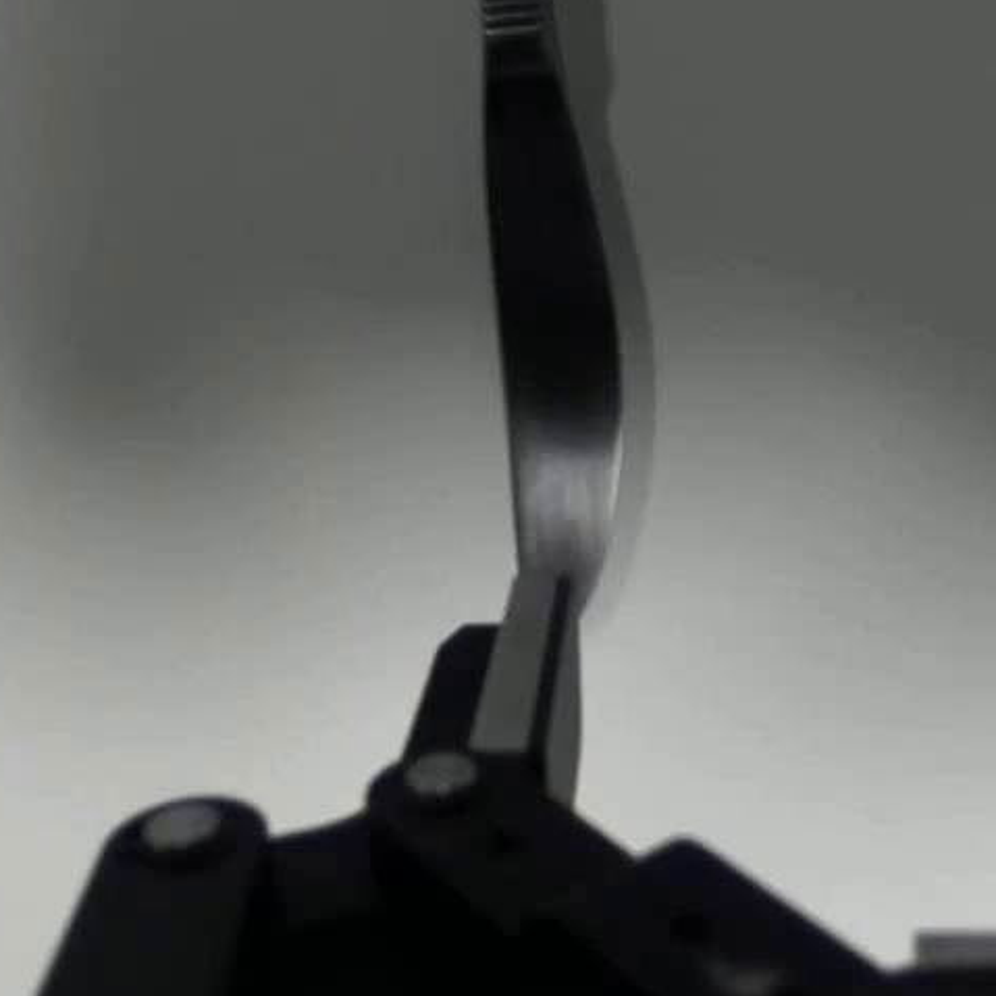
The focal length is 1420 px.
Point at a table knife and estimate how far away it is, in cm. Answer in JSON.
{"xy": [552, 285], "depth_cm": 23.0}
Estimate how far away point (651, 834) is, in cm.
25.6
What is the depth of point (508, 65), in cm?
22.2
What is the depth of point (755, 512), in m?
0.24
